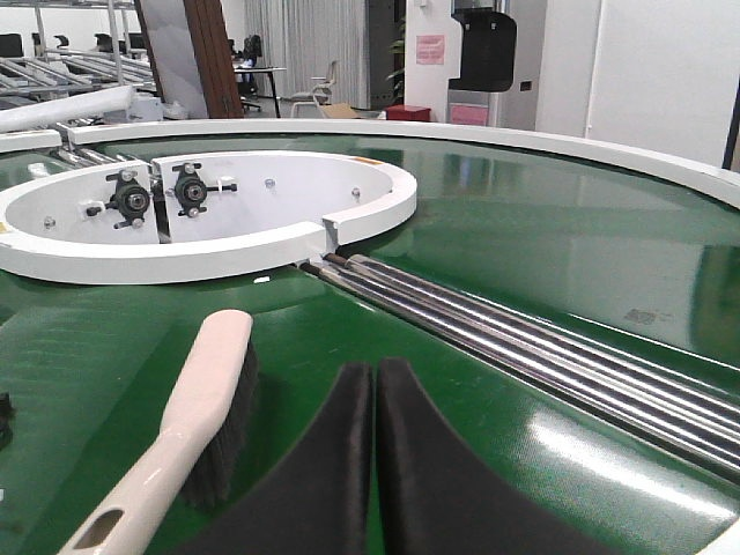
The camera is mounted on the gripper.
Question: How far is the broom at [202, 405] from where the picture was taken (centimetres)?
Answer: 32.5

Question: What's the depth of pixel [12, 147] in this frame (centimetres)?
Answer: 134.2

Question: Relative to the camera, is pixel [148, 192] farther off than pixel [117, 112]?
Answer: Nope

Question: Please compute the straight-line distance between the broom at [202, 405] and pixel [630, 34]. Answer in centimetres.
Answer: 351.0

